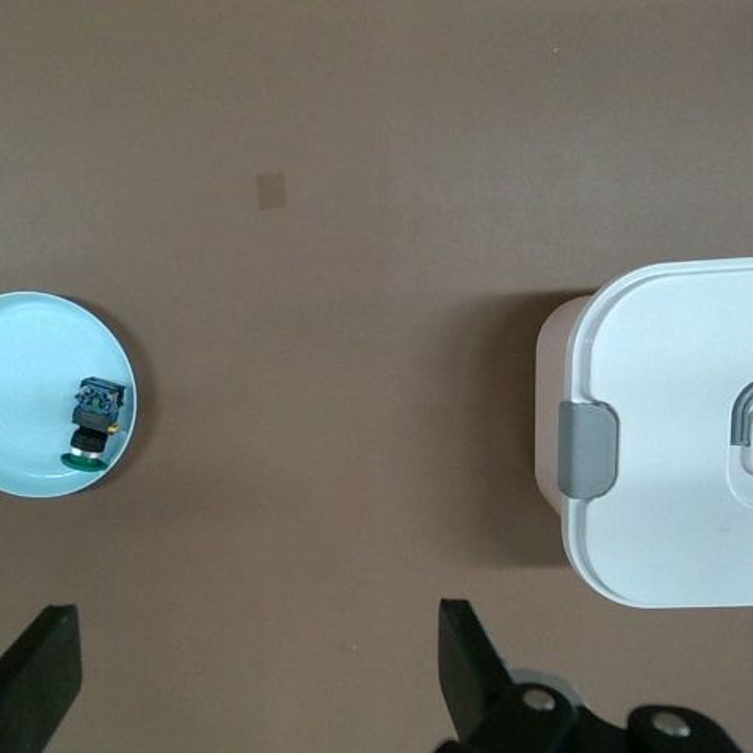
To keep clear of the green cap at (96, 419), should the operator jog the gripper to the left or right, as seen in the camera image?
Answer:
right
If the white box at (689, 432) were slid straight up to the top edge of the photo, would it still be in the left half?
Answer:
no
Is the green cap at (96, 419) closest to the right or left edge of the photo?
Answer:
left
